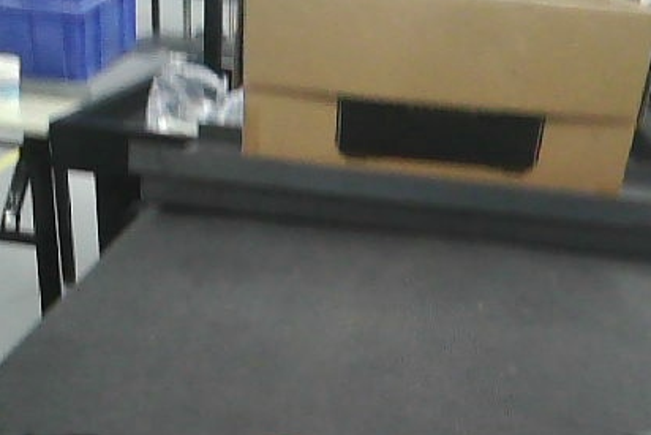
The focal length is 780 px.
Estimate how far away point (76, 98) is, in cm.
142.0
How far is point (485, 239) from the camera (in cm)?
92.1
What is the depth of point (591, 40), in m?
0.845
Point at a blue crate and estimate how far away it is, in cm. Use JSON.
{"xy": [37, 21], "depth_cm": 138.4}
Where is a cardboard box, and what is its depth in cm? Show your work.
Location: (446, 78)
Endpoints: (244, 55), (640, 94)
Apparent size = sqrt((640 - 244)**2 + (94 - 55)**2) = 398 px
True size ~ 44.1 cm
Distance = focal length * true size / apparent size = 780 * 44.1 / 398 = 86.4 cm
